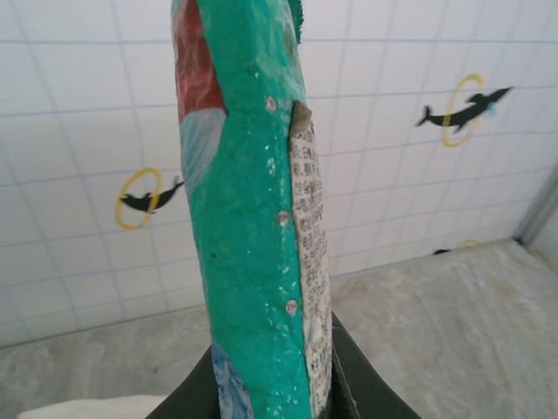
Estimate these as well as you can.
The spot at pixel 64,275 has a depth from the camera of 0.518 m.
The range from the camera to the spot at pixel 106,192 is 0.460 m.
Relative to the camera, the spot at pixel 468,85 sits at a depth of 0.546 m.
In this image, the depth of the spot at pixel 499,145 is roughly 0.653 m.
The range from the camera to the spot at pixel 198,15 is 0.054 m.
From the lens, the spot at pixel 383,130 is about 0.546 m away.
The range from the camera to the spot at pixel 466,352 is 0.584 m.
